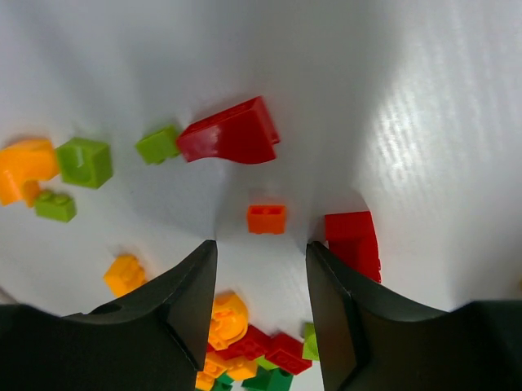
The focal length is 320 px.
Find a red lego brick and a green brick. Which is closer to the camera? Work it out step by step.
Red lego brick: pixel (240, 134), depth ~ 10.9 cm
Green brick: pixel (84, 159), depth ~ 13.1 cm
Depths: 10.9 < 13.1
Closer: red lego brick
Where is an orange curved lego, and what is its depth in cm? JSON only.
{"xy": [28, 162], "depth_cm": 13.8}
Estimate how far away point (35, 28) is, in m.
0.11
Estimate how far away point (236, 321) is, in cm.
17.8
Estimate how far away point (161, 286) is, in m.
0.09
